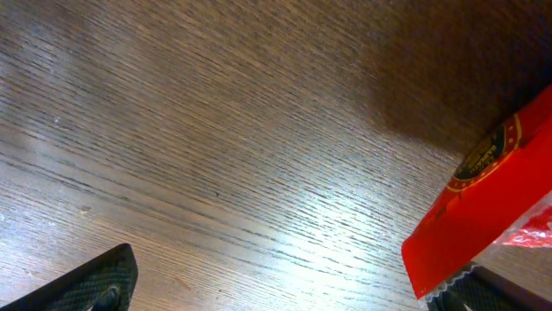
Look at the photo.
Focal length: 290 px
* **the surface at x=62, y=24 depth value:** 9.7 cm
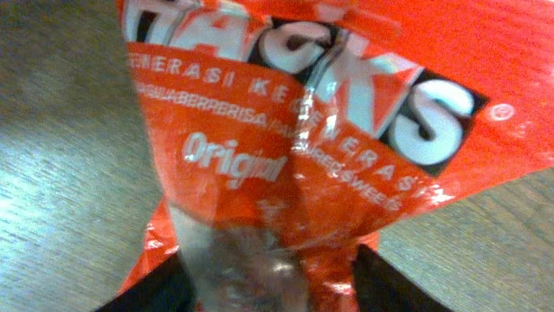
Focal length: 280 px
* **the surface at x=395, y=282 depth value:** 6.6 cm
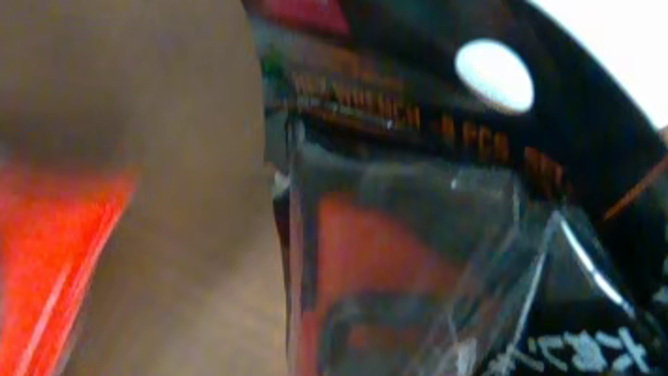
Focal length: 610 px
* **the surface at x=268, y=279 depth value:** 19.8 cm
